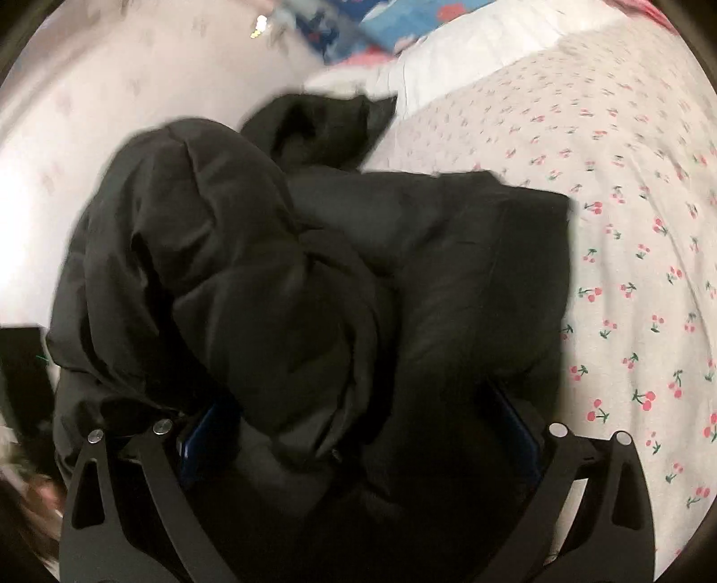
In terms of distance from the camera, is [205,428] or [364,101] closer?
[205,428]

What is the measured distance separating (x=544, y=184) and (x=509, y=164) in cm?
5.3

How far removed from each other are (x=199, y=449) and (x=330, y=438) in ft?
0.14

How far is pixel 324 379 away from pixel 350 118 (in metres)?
0.52

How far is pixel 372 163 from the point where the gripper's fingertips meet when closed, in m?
0.42

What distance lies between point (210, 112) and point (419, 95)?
0.89m

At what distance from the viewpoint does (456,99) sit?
1.154 ft

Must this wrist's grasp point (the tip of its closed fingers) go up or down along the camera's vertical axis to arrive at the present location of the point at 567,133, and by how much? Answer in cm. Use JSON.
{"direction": "up", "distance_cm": 18.8}

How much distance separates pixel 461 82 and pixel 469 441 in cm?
53.2

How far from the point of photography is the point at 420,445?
93mm

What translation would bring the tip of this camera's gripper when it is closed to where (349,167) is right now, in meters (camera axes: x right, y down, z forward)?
(-0.013, -0.277, 0.373)

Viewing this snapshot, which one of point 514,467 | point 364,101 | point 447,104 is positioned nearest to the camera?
point 514,467

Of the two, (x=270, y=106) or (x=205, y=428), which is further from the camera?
(x=270, y=106)

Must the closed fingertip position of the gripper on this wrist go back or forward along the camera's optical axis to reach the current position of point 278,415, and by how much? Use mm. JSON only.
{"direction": "back", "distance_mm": 47}

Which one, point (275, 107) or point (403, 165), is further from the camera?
point (275, 107)

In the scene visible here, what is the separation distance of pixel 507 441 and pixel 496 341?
0.142 ft

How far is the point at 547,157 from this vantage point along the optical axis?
0.619 ft

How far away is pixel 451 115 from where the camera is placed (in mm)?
341

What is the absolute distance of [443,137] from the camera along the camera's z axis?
333mm

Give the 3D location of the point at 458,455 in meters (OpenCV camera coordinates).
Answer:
(0.039, 0.062, 0.086)

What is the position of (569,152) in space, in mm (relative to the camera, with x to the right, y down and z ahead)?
(193, -125, 169)

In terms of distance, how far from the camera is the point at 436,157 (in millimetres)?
322

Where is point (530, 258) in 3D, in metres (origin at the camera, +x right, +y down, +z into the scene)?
(0.088, -0.016, 0.119)

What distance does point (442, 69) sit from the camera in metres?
0.41

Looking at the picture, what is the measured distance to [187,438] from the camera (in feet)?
0.20

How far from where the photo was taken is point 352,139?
479 mm

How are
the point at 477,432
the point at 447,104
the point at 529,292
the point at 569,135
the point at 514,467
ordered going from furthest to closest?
the point at 447,104, the point at 569,135, the point at 529,292, the point at 477,432, the point at 514,467
